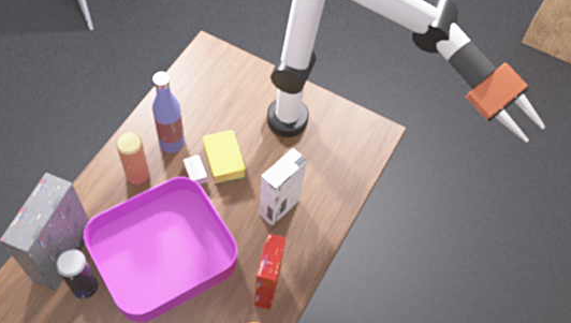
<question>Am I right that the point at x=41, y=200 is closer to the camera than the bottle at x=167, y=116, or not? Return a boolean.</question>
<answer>True</answer>
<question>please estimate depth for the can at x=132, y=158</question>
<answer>Around 1.31 m.</answer>
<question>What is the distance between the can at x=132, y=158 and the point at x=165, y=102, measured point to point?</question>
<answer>Around 0.13 m.</answer>
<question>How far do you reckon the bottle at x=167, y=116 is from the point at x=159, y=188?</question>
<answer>Around 0.15 m.</answer>
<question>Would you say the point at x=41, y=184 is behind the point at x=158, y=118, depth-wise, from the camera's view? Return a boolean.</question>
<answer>False</answer>
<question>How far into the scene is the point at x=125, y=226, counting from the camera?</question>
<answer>Around 1.35 m.</answer>
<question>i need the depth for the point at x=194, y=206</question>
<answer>Around 1.38 m.</answer>
